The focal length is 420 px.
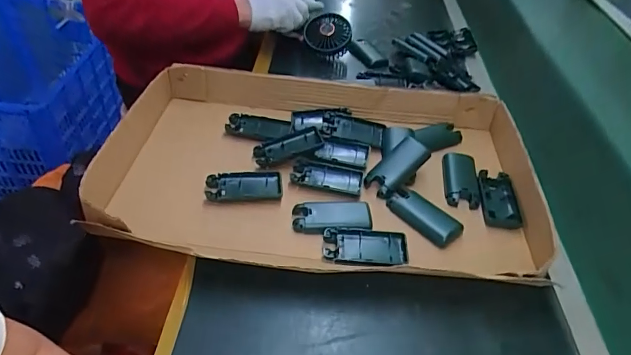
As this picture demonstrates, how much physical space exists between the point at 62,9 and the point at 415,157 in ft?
4.955

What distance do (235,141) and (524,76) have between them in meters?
1.205

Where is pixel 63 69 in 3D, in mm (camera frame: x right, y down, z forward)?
(-945, -406, 1589)

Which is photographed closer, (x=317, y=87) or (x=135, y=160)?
(x=135, y=160)

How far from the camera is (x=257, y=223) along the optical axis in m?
0.498

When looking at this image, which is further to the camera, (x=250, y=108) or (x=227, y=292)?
(x=250, y=108)

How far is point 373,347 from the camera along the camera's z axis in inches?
16.15

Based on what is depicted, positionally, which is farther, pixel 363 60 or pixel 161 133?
pixel 363 60

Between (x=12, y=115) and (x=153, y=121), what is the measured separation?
0.701 metres

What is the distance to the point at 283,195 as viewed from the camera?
1.751 feet

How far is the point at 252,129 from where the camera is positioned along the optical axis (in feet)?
2.010

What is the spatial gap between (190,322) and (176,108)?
0.352 meters

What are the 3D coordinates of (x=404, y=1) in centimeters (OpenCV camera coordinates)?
(21.5, -42.4, 102.0)

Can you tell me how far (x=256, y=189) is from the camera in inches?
21.53

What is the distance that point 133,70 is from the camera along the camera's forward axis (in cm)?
83.2

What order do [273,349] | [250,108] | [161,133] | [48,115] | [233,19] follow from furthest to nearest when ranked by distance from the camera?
[48,115] > [233,19] > [250,108] > [161,133] > [273,349]

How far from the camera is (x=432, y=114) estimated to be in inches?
25.68

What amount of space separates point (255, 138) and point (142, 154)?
0.151 m

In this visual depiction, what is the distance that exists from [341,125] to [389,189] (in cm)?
13.4

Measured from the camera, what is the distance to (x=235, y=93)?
64.5cm

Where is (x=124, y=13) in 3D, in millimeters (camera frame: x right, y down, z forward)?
(-331, -283, 732)

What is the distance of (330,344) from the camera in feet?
1.343

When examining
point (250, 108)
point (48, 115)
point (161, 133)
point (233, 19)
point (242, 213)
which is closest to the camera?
point (242, 213)
